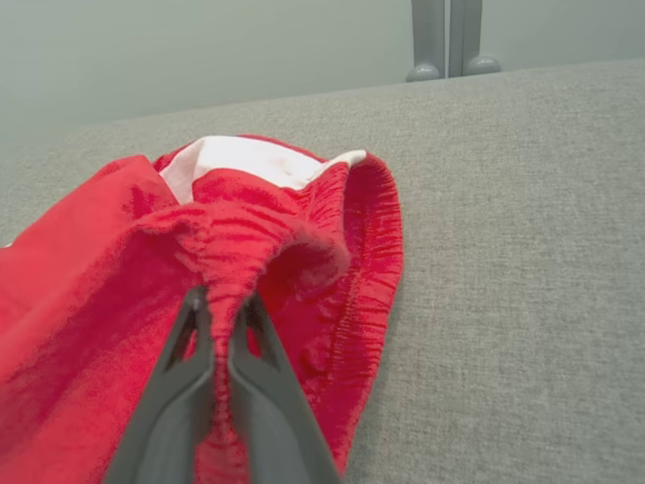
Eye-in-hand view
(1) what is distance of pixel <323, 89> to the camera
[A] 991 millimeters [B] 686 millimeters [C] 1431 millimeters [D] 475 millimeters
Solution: B
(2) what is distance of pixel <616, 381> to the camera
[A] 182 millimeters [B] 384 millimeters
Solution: A
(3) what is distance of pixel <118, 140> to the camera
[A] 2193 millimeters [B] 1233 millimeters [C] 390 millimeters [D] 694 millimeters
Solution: C
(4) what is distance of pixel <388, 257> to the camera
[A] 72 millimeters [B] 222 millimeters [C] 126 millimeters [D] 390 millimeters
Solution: B
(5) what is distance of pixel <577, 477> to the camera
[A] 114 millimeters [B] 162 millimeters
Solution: B
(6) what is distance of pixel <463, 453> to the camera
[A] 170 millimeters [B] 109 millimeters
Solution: A
